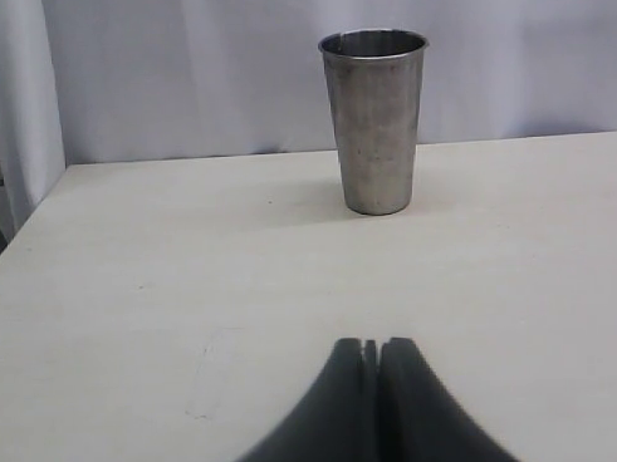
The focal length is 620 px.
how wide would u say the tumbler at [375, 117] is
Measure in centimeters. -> The tumbler at [375, 117] has a width of 7.1 centimeters.
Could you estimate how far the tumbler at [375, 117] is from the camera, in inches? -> The camera sees the tumbler at [375, 117] at a depth of 19.4 inches.
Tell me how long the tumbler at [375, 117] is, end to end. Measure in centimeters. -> Based on the photo, the length of the tumbler at [375, 117] is estimated at 16.0 centimeters.
